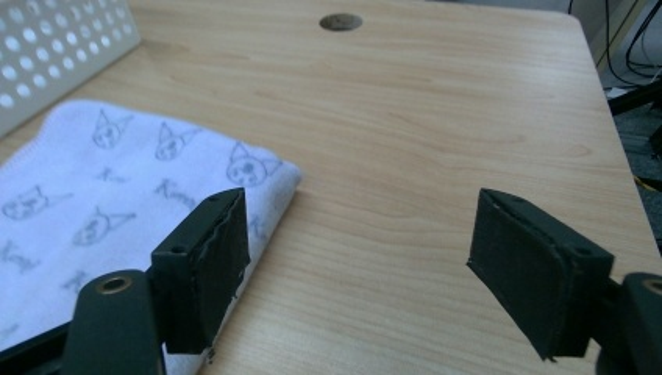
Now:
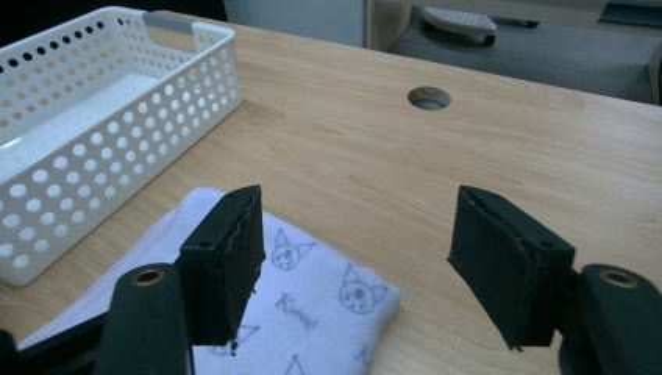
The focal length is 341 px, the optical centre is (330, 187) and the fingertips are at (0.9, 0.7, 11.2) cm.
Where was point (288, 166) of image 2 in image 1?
[190, 90]
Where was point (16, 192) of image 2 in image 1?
out of view
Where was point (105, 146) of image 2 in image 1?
out of view
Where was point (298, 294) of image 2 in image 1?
[182, 178]
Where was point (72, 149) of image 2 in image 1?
out of view
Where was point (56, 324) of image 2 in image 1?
out of view
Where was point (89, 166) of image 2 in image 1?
out of view
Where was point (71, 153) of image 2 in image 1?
out of view
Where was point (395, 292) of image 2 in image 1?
[292, 168]
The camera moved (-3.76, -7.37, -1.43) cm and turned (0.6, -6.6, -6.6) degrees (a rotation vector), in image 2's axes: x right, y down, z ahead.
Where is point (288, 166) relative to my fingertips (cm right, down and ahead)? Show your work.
In image 1: (190, 90)
Lens distortion: small
With the camera's turn undone = (190, 90) rotated by (-0.6, 6.6, 6.6) degrees = (245, 85)
Shift in y = 85 - 166 = -81 px
Pixels from centre = 85 - 187 = -102 px
Depth = (focal length * move down - pixels from centre * move ahead) / shift = (341 * (-7.37) - (-102) * (-1.43)) / (-81) = (-2513.17 - 145.86) / (-81) = -2659.03 / (-81) = 32.8 cm
Right of the camera = (x - centre x) * depth / focal length = (288 - 330) * 32.8 / 341 = -4.0 cm
Down from the camera = (y - centre y) * depth / focal length = (166 - 187) * 32.8 / 341 = -2.0 cm
From the fingertips = (right, down, depth) - fingertips = (-4.0, -2.0, 32.8) - (0.9, 0.7, 11.2) = (-4.9, -2.7, 21.6) cm
Between the fingers? no
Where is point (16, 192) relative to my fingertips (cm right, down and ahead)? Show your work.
In image 1: out of view, so can't triangulate
Depth by eye: about 22.1 cm
Right of the camera: about -20.6 cm
Down from the camera: about 0.4 cm
From the fingertips = (right, down, depth) - fingertips = (-20.6, 0.4, 22.1) - (0.9, 0.7, 11.2) = (-21.5, -0.3, 10.9) cm
Between the fingers? no
